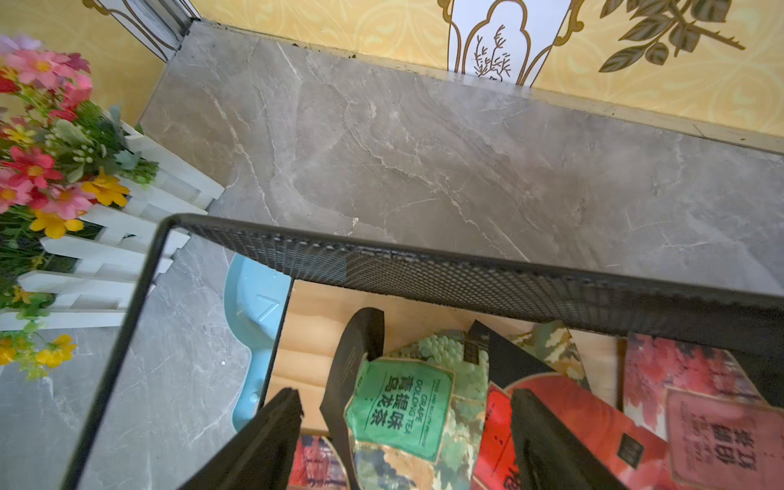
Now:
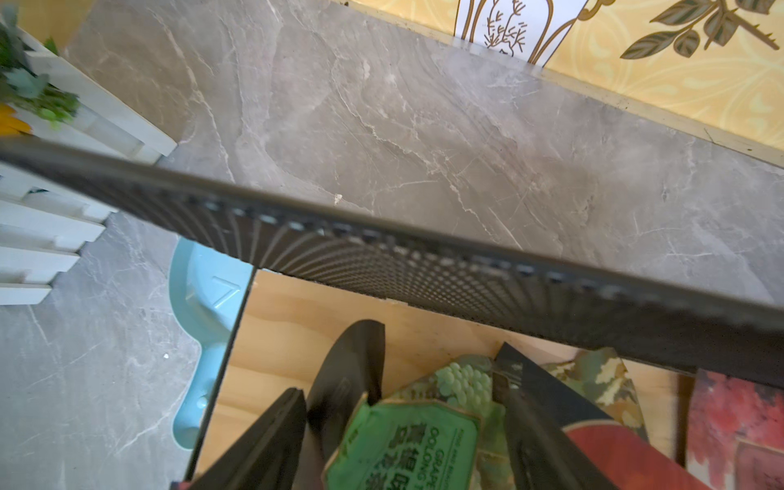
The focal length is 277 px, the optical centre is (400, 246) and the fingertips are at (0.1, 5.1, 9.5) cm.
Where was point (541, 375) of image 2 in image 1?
[504, 343]
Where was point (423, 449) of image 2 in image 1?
[412, 395]
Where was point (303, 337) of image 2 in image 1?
[329, 326]
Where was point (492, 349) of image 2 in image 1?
[465, 325]
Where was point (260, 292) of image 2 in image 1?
[297, 296]
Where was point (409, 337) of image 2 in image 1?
[404, 321]
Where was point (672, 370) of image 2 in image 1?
[611, 336]
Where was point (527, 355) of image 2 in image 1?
[493, 329]
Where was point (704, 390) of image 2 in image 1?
[635, 349]
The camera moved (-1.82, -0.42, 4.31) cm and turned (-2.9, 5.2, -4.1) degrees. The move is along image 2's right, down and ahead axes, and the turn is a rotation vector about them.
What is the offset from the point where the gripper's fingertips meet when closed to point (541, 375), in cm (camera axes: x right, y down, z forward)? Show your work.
Match in image 1: (504, 343)
Lens distortion: small
Without the rotation = (504, 343) rotated by (2.9, -5.2, 4.1) degrees = (468, 331)
Disparity in x = 468 − 541 = -73 px
Pixels from centre = 468 − 400 = 68 px
Depth = (focal length × move right − pixels from centre × move ahead) ÷ disparity = (277 × (-1.82) − 68 × 4.31) ÷ (-73) = (-504.14 − 293.08) ÷ (-73) = -797.22 ÷ (-73) = 10.9 cm
Right of the camera ≈ 5.6 cm
Down from the camera ≈ 4.8 cm
From the fingertips = (right, down, depth) − fingertips = (5.6, 4.8, 10.9) − (0.1, 5.1, 9.5) = (5.5, -0.3, 1.4) cm
If I closed now, would that point be between the fingertips? no
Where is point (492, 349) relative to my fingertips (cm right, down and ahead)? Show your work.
Match in image 1: (465, 325)
Lens distortion: small
Without the rotation = (465, 325) rotated by (2.9, -5.2, 4.1) degrees = (433, 312)
Disparity in x = 433 − 492 = -59 px
Pixels from centre = 433 − 400 = 33 px
Depth = (focal length × move right − pixels from centre × move ahead) ÷ disparity = (277 × (-1.82) − 33 × 4.31) ÷ (-59) = (-504.14 − 142.23) ÷ (-59) = -646.37 ÷ (-59) = 11.0 cm
Right of the camera ≈ 3.6 cm
Down from the camera ≈ 3.8 cm
From the fingertips = (right, down, depth) − fingertips = (3.6, 3.8, 11.0) − (0.1, 5.1, 9.5) = (3.5, -1.3, 1.5) cm
If I closed now, would that point be between the fingertips? no
